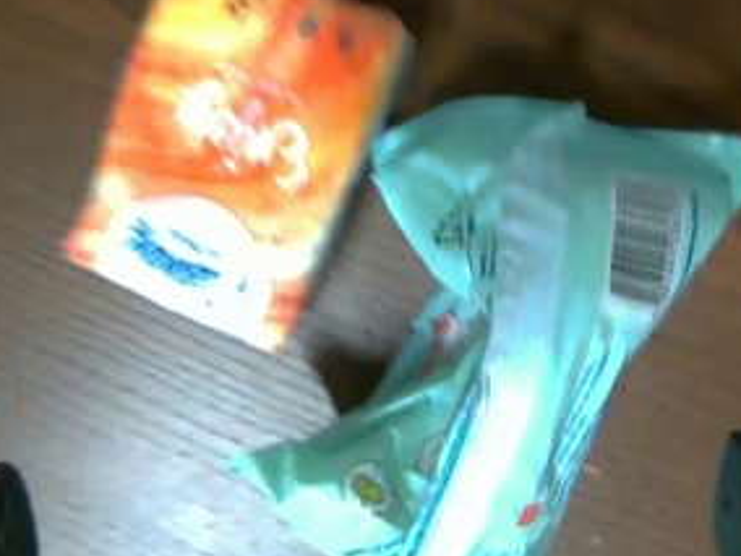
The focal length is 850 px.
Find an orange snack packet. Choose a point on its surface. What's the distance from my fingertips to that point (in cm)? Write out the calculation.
Where the fingertips would meet: pixel (350, 526), depth ≈ 9.5 cm
Orange snack packet: pixel (264, 63), depth ≈ 17.0 cm
Forward = object depth - fingertip depth = 17.0 - 9.5 = 7.5 cm
Right of the fingertips ≈ -1.7 cm
Down from the fingertips ≈ -6.5 cm
Straight-line distance = √(forward² + right² + down²) = √(7.5² + (-1.7)² + (-6.5)²) = 10.1 cm
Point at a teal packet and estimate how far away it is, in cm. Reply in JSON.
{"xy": [559, 210], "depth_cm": 15.8}
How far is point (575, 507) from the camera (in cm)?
20.3
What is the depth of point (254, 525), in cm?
21.4
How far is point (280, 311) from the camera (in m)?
0.174
